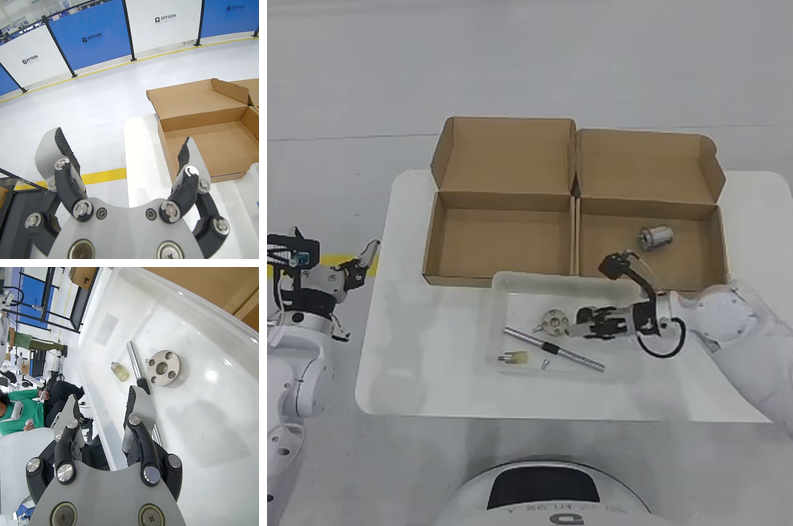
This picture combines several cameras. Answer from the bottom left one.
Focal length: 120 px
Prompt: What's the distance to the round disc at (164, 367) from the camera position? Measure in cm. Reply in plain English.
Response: In camera coordinates, the round disc at (164, 367) has a depth of 20.7 centimeters.

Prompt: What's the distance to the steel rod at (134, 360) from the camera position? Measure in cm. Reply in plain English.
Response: In camera coordinates, the steel rod at (134, 360) has a depth of 25.6 centimeters.

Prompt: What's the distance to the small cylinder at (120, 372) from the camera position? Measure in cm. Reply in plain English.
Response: In camera coordinates, the small cylinder at (120, 372) has a depth of 27.4 centimeters.

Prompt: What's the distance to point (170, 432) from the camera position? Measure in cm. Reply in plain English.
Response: In camera coordinates, point (170, 432) has a depth of 21.1 centimeters.

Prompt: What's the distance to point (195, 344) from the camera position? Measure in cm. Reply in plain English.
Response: In camera coordinates, point (195, 344) has a depth of 18.3 centimeters.

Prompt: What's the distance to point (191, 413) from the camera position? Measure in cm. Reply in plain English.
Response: In camera coordinates, point (191, 413) has a depth of 18.9 centimeters.

